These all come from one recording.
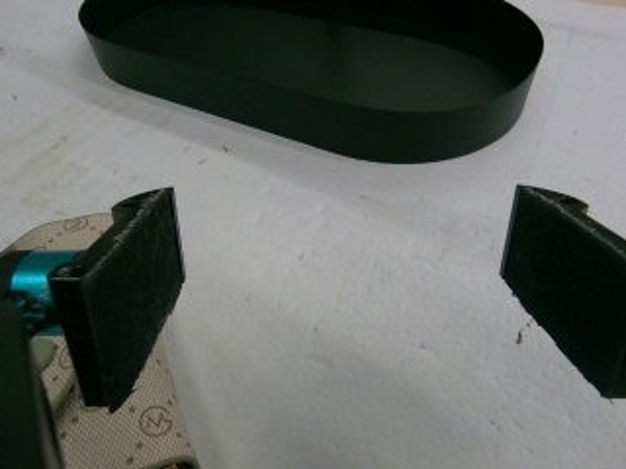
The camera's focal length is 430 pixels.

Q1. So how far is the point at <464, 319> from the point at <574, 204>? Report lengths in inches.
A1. about 2.8 inches

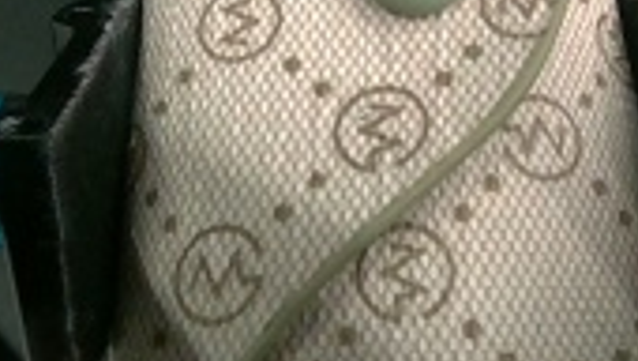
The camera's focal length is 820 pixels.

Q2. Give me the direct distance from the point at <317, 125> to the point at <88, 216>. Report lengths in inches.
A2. about 1.0 inches

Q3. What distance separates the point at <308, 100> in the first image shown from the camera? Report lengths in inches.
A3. about 7.9 inches

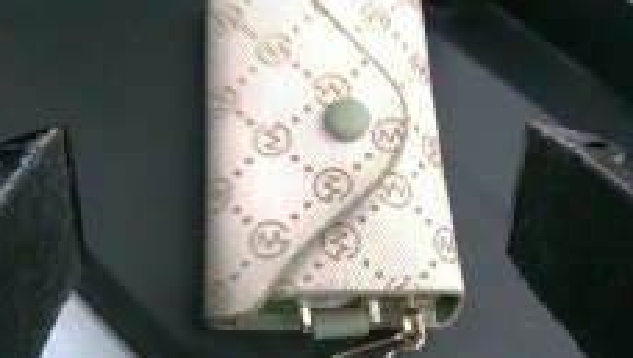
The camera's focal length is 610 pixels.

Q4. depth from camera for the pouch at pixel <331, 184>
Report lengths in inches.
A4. about 5.5 inches

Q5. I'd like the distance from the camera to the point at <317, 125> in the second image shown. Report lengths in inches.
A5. about 3.3 inches

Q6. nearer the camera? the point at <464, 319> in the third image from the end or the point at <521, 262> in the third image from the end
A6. the point at <521, 262> in the third image from the end

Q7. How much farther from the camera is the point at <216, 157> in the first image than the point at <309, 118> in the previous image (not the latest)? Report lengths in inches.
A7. 5.2 inches

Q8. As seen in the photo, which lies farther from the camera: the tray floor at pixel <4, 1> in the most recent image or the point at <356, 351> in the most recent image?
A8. the tray floor at pixel <4, 1> in the most recent image

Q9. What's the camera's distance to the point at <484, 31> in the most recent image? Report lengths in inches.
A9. about 7.9 inches

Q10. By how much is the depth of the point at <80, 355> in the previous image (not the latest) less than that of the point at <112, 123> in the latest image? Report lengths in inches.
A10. 3.5 inches

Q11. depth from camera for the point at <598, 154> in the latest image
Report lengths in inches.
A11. about 3.8 inches

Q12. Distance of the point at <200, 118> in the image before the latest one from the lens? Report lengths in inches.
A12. about 3.4 inches

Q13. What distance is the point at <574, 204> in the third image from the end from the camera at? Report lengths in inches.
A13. about 3.6 inches

